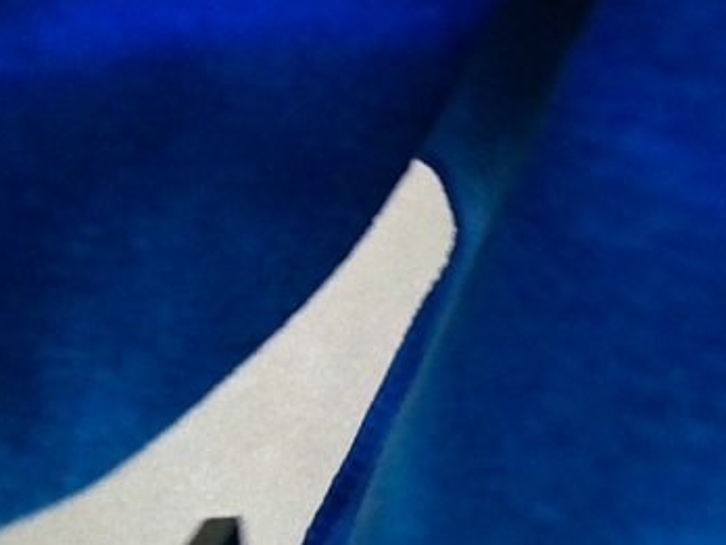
- Quick one: depth of the surface at x=90, y=186 in millimeters?
- 98 millimeters.
- Estimate the distance from the camera to the surface at x=558, y=57. Measure in millimeters.
- 86 millimeters.
- i need the depth for the surface at x=101, y=220
Measure in millimeters.
- 101 millimeters.
- Quick one: depth of the surface at x=451, y=376 in millimeters?
- 84 millimeters.
- which one closer to camera, the surface at x=618, y=176 or the surface at x=224, y=147?
- The surface at x=618, y=176.
- How far off is the surface at x=424, y=472 from whoever took this picture in millimeters?
- 89 millimeters.
